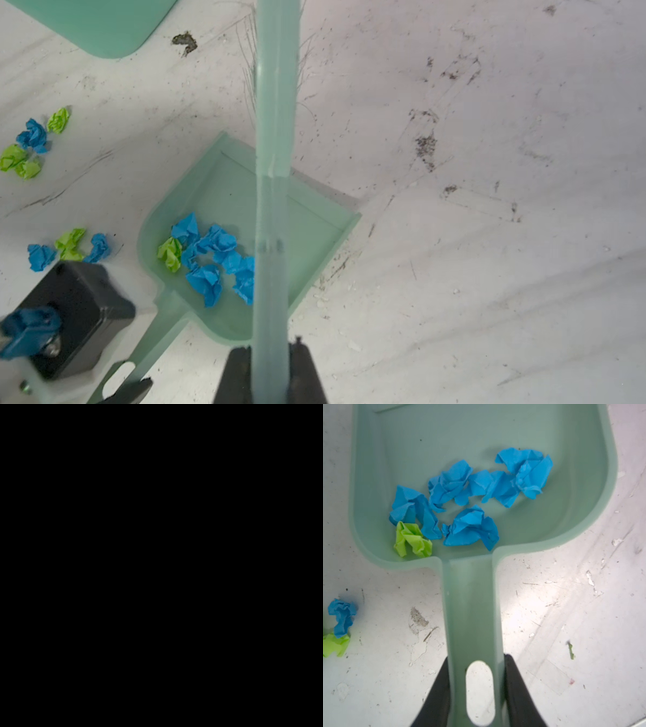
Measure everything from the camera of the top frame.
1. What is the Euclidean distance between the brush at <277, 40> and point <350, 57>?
10.2 inches
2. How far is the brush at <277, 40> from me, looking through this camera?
3.1 inches
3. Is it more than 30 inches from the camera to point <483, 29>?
nope
